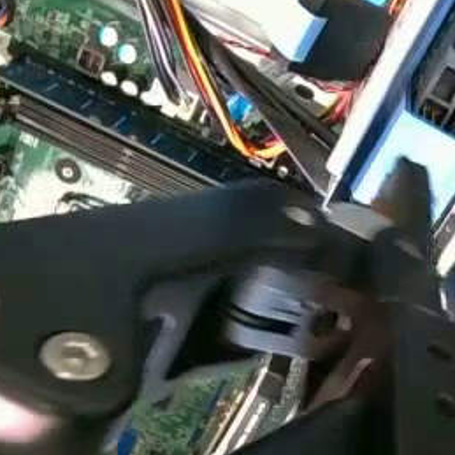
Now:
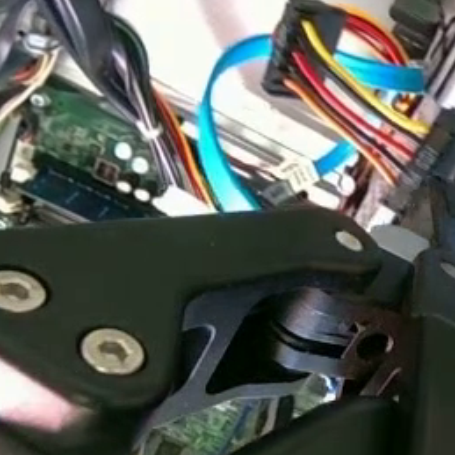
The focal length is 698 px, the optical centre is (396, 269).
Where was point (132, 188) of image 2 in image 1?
[119, 81]
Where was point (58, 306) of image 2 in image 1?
on the gripper
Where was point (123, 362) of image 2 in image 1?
on the gripper
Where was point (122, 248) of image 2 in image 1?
on the gripper
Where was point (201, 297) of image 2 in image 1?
on the gripper
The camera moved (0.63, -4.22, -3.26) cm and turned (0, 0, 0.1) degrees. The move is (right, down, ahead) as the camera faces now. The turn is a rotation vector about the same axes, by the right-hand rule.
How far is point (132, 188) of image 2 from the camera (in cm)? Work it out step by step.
Match in image 1: (119, 81)
Lens distortion: small
Without the rotation = (119, 81) rotated by (0, 0, -0.1) degrees = (119, 81)
Shift in y = 81 - 188 = -107 px
Pixels from centre = 81 - 269 = -188 px
Depth = (focal length · move down - pixels from centre · move ahead) / shift = (698 · (-4.22) - (-188) · (-3.26)) / (-107) = (-2945.56 - 612.88) / (-107) = -3558.44 / (-107) = 33.3 cm
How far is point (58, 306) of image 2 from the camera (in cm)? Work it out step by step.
Match in image 1: it moves with the camera, so can't triangulate
Depth ≈ 7.3 cm
